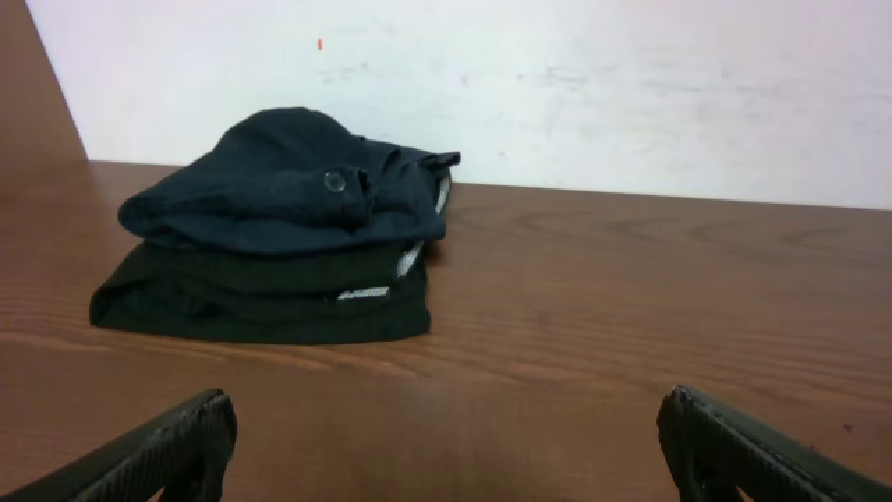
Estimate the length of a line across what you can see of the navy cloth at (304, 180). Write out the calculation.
True size: about 29.0 cm
Edges: (145, 190), (448, 171)
Size in the image = sqrt((448 - 145)^2 + (190 - 171)^2) = 304 px
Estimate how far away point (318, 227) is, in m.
0.37
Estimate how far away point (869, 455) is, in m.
0.28
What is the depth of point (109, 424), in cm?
27.5
